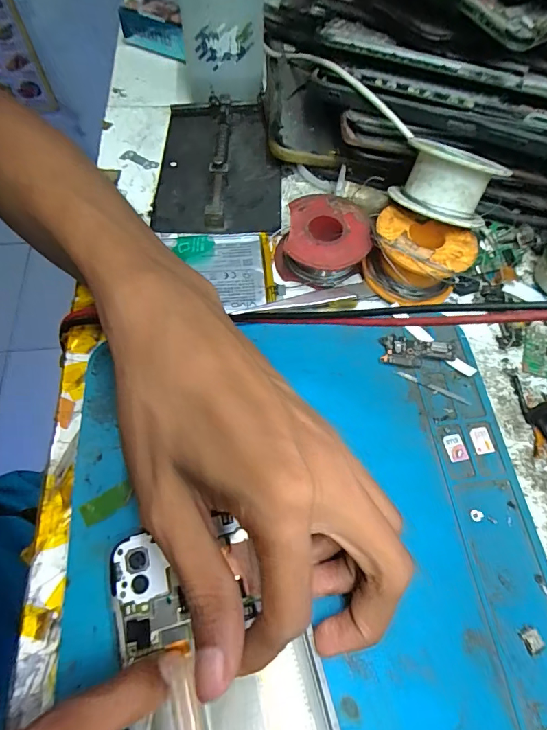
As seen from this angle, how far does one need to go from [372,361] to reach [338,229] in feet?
0.240

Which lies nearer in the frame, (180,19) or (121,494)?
(121,494)

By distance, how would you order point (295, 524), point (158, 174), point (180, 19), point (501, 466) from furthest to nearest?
point (180, 19) > point (158, 174) > point (501, 466) > point (295, 524)

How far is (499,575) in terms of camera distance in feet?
0.582

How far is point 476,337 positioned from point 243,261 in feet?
0.443

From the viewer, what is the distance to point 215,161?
0.260 m

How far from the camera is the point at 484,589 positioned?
17.5 cm

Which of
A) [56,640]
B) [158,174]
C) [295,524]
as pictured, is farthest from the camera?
[158,174]

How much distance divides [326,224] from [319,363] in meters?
0.077

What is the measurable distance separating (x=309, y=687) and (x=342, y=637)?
22 millimetres

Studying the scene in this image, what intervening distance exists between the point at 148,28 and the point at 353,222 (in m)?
0.263

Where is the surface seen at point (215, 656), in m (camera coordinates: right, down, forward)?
(-0.017, 0.085, 0.124)

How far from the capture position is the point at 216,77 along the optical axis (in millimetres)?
294

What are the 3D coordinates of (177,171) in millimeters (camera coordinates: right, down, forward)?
(-64, -129, 280)

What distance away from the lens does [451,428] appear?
20.4 cm

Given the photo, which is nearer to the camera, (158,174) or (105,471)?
(105,471)

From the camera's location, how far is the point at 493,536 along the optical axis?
7.24 inches

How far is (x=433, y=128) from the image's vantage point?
239 mm

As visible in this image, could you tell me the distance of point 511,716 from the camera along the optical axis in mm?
156

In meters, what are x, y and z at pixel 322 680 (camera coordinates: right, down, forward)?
(0.018, 0.116, 0.156)

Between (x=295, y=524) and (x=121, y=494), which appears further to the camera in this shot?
(x=121, y=494)

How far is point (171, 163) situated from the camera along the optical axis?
27.9cm

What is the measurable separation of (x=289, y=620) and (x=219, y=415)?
6.6 cm
